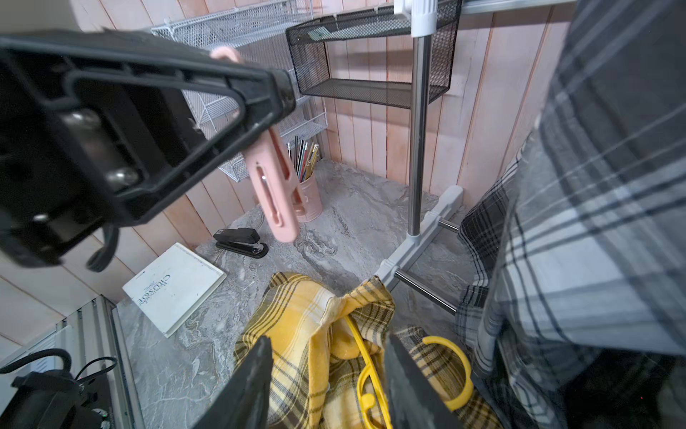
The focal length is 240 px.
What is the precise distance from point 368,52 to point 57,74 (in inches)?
25.46

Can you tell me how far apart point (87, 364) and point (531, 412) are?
2.249 ft

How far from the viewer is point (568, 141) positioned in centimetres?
8.9

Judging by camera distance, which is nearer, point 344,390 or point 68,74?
point 68,74

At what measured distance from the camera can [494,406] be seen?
0.726ft

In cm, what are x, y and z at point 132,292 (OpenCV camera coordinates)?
(-46.1, 17.8, 56.4)

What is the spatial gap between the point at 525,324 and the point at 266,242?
1.893 ft

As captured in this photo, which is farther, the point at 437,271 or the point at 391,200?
the point at 391,200

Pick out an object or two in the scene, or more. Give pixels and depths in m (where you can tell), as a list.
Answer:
- yellow hanger (365, 375)
- pink clothespin (275, 190): 0.107 m
- white booklet (174, 286): 0.553 m
- pink pencil cup (307, 201)
- stapler (240, 241): 0.595 m

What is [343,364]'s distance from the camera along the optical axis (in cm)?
26.9

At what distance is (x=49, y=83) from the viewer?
0.073 meters

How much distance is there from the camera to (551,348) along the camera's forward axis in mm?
135

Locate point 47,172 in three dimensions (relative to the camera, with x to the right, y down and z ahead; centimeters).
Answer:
(-9.6, -1.2, 8.1)

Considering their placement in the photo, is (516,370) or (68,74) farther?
(516,370)

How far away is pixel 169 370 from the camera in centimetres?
43.2

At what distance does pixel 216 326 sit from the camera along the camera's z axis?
1.565ft

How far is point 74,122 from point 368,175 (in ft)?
2.379

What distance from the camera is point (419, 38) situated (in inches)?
11.13
